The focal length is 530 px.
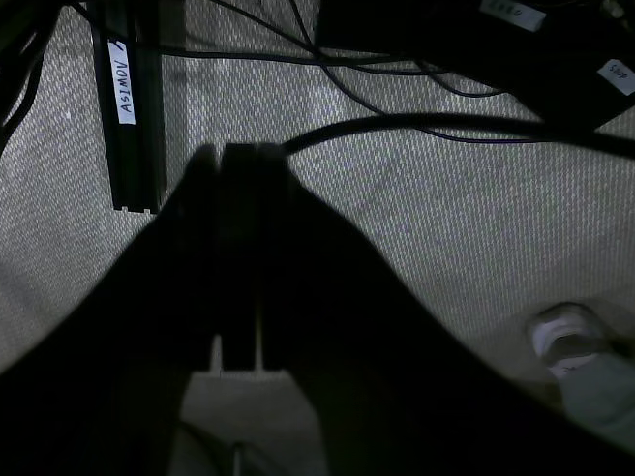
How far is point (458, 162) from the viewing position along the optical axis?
0.672 meters

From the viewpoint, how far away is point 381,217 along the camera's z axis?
2.365ft

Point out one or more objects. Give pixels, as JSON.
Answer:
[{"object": "labelled black frame leg", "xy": [132, 115]}]

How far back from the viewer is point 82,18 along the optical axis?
53.0 centimetres

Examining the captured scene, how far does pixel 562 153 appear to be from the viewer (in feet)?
2.194

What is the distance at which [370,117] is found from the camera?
63.5 cm

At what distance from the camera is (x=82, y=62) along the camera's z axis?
561 mm

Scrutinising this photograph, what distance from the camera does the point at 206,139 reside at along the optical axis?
65.1 cm
